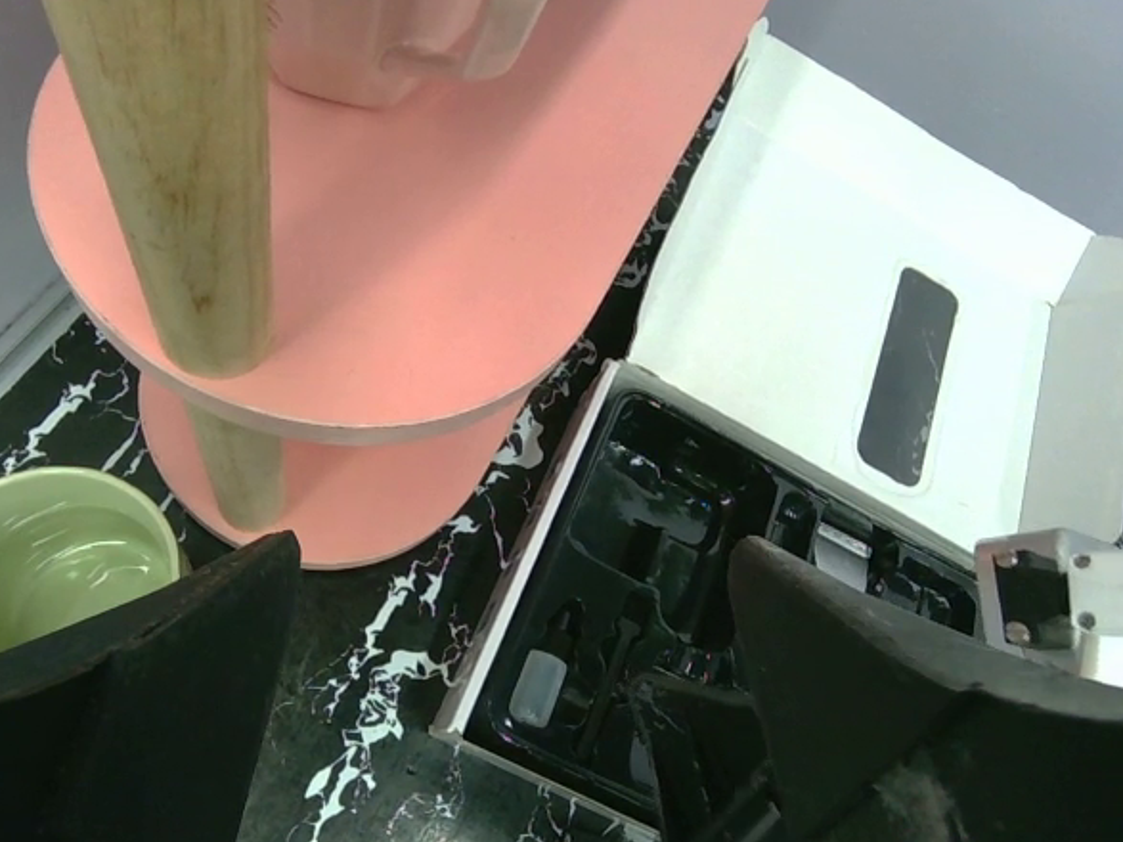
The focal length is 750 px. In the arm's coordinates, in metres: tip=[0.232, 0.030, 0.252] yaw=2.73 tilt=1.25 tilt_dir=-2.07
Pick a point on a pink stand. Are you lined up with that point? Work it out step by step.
Pink stand: at (454, 228)
Going straight down, the gripper lands at: (383, 668)
Gap right in the image ~ -0.007 m, after correcting for the viewing angle (in raw pixels, the point is right of the landing spot)
Gap up in the image ~ 0.116 m
Image right, in the arm's axes = (cos(yaw), sin(yaw)) = (cos(2.73), sin(2.73)) = (-0.916, 0.400)
Image up, in the arm's axes = (-sin(yaw), cos(yaw)) = (-0.400, -0.916)
Move = gap right * image right + gap up * image up = -0.007 * (-0.916, 0.400) + 0.116 * (-0.400, -0.916) = (-0.040, -0.109) m
Target = tip + move = (0.232, 0.030) + (-0.040, -0.109) = (0.192, -0.079) m
Length of the move = sqrt((-0.040)**2 + (-0.109)**2) = 0.116 m
Lined up (within 0.02 m)? 0.116 >= 0.02, so no
